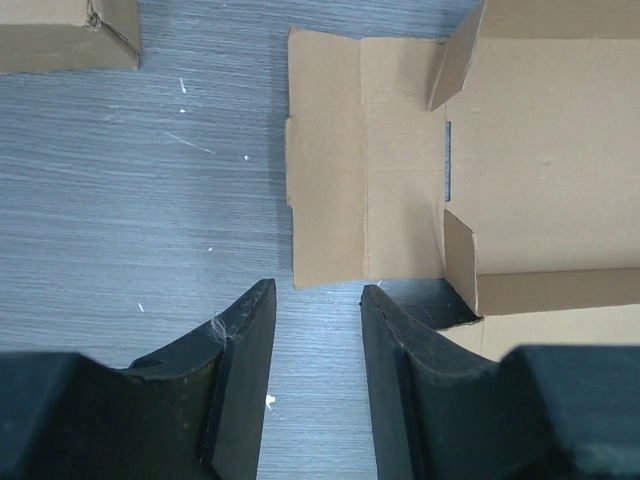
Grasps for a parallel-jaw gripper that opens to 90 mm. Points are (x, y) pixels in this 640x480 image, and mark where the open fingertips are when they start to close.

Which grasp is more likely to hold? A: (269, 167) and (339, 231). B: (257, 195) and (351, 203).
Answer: B

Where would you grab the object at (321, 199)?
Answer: [[256, 137], [353, 154]]

